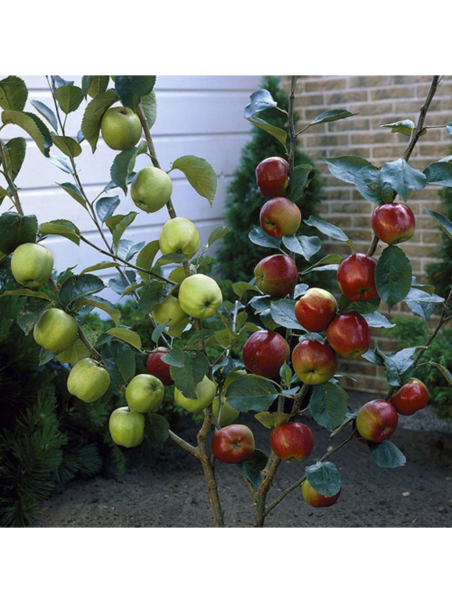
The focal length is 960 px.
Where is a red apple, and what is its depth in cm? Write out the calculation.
Position in the image: (357, 277)
Edges: (355, 253), (360, 301)
Size in pixels = sqrt((360 - 355)**2 + (301 - 253)**2) = 48 px
True size ~ 7.4 cm
Distance from the camera = focal length * true size / size in pixels = 960 * 7.4 / 48 = 148.0 cm
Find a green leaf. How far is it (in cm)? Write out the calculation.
Position in the image: (393, 275)
Edges: (390, 310), (393, 245)
Size in pixels = sqrt((393 - 390)**2 + (310 - 245)**2) = 65 px
True size ~ 9.9 cm
Distance from the camera = focal length * true size / size in pixels = 960 * 9.9 / 65 = 146.2 cm
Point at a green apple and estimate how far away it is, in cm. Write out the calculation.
Position in the image: (88, 380)
Edges: (79, 360), (96, 400)
Size in pixels = sqrt((96 - 79)**2 + (400 - 360)**2) = 43 px
True size ~ 7.5 cm
Distance from the camera = focal length * true size / size in pixels = 960 * 7.5 / 43 = 167.4 cm
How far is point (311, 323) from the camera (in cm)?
154.1
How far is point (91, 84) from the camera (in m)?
1.688
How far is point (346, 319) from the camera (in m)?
1.535
